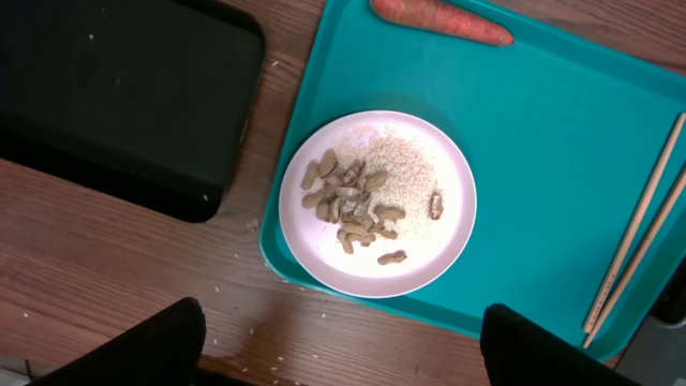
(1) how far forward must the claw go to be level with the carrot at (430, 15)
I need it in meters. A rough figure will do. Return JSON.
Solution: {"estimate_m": 0.24}
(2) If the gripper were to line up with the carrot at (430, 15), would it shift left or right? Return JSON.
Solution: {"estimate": "right"}
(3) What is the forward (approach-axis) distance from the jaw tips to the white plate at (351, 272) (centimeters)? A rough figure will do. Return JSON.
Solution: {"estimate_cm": 22}
